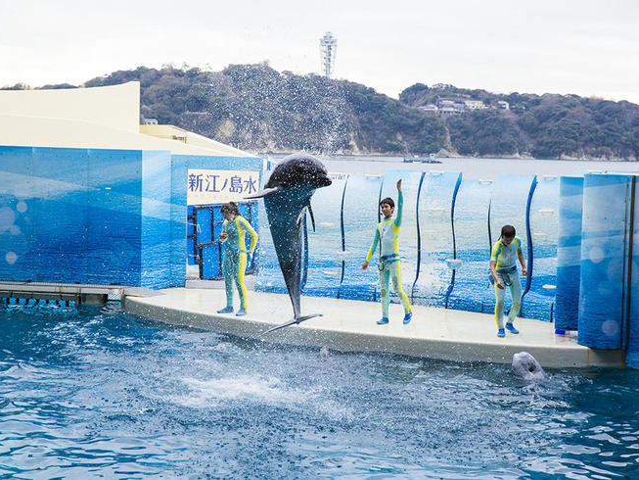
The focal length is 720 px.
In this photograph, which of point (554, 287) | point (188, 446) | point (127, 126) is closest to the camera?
point (188, 446)

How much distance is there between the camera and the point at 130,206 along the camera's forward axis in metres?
11.6

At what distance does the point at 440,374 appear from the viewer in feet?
27.5

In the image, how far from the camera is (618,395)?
788 centimetres

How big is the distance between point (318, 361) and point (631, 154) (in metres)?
63.6

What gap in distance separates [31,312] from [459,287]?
6536mm

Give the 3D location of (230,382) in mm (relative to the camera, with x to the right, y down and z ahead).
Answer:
(-960, 1535, 7781)

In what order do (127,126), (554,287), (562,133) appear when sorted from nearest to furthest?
(554,287), (127,126), (562,133)

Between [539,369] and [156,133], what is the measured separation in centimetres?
2027

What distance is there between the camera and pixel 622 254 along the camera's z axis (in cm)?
881

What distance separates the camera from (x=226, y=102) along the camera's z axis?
1498 inches

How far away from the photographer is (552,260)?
33.6ft

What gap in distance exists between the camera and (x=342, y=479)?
5717 mm

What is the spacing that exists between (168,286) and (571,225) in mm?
6477

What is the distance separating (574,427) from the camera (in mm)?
6932

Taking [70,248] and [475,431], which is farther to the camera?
[70,248]

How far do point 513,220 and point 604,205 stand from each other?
1.67 metres

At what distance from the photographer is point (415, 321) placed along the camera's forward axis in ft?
32.8

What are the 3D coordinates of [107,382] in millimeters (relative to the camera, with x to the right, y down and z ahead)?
(-2287, 1534, 7761)

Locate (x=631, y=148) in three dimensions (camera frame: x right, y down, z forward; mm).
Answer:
(27704, -8120, 64372)

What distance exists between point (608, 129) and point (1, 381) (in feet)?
210

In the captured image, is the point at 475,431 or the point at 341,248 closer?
the point at 475,431
